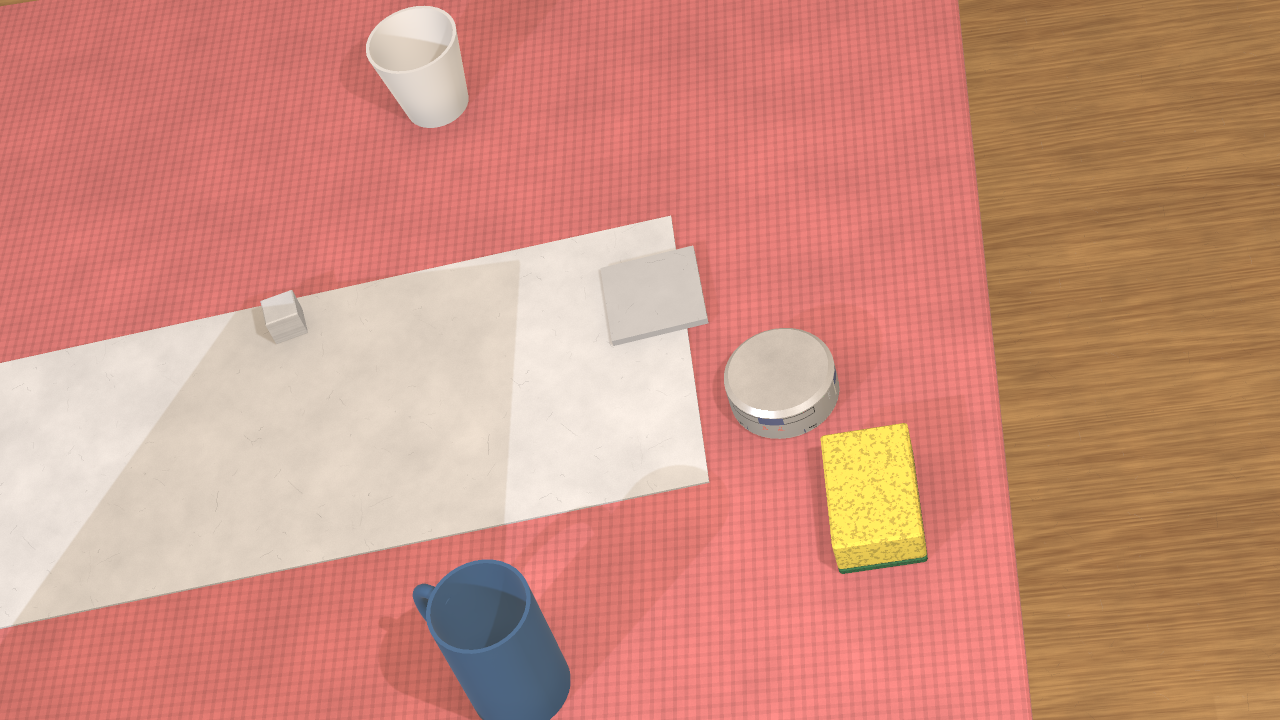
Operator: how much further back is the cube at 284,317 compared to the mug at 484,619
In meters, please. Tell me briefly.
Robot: 0.24 metres behind.
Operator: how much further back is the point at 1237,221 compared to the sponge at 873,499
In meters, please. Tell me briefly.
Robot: 0.88 metres behind.
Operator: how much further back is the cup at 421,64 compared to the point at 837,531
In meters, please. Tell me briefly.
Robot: 0.40 metres behind.
